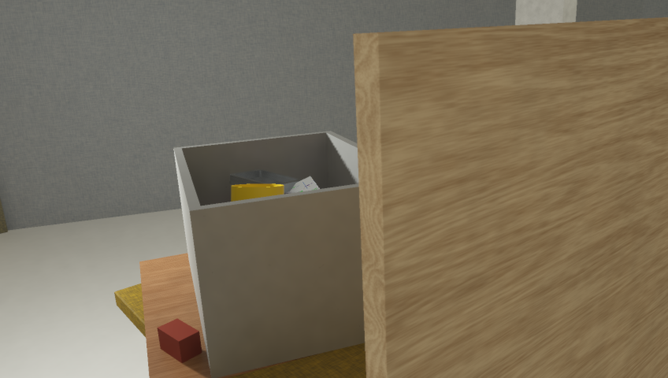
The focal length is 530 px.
Give me the range from the camera to the block seen at (179, 340).

about 27.1 in

Which one is closer to the lens, the tray seen at (263, 177) or the spot at pixel (183, 182), in this image?

the spot at pixel (183, 182)

The spot at pixel (219, 187) is less than 98 in from camera, true?

yes

depth from camera for the spot at pixel (203, 188)

about 38.9 in

